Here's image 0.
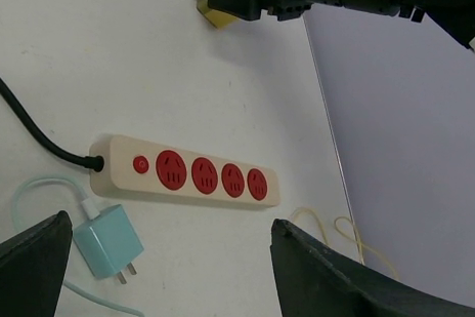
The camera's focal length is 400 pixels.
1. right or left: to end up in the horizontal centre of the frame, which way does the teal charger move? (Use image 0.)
right
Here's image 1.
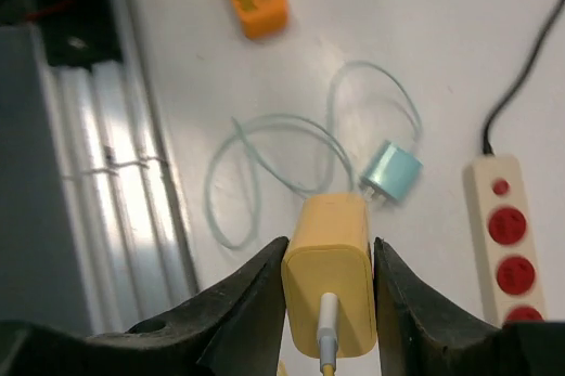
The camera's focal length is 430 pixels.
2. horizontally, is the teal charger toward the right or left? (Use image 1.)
right
